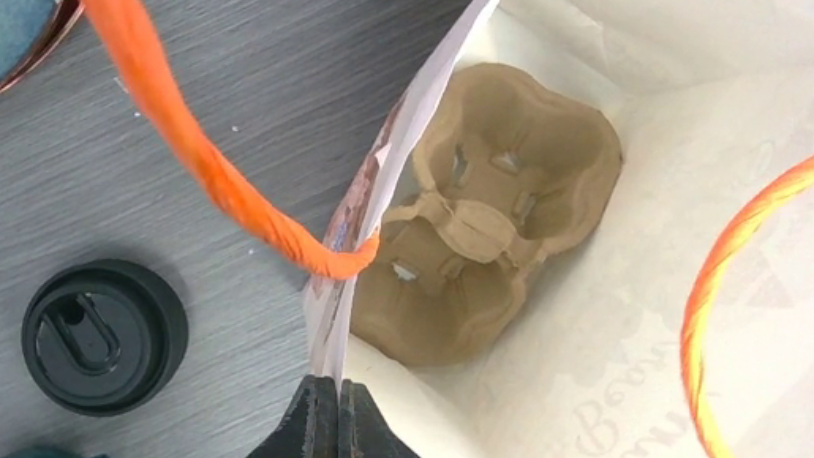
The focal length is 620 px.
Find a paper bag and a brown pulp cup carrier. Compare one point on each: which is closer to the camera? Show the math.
Paper bag: at (591, 395), depth ~ 28.7 cm
Brown pulp cup carrier: at (514, 161), depth ~ 35.9 cm
Comparison: 28.7 < 35.9
Closer: paper bag
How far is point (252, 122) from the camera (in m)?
0.364
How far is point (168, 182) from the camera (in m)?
0.368
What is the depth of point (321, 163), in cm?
37.3
